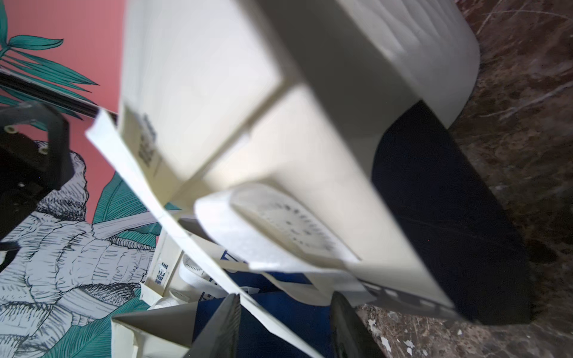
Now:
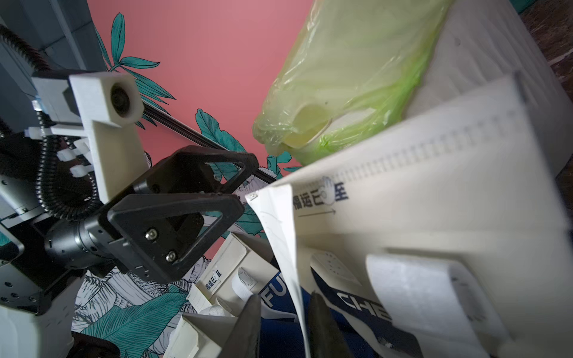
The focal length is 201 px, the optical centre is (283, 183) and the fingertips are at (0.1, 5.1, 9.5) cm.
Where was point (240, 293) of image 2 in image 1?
[189, 280]
